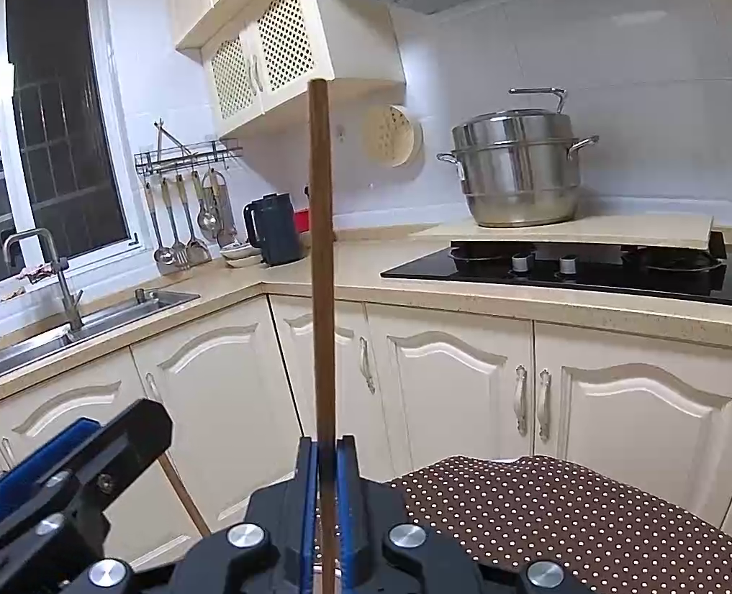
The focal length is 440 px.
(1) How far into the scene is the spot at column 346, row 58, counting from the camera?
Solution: 117.7 centimetres
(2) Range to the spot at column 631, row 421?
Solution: 59.7 centimetres
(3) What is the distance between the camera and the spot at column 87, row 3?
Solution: 128.7 centimetres
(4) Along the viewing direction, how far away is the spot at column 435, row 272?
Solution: 94.4 centimetres
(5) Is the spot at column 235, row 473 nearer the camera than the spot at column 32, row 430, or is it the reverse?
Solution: The spot at column 32, row 430
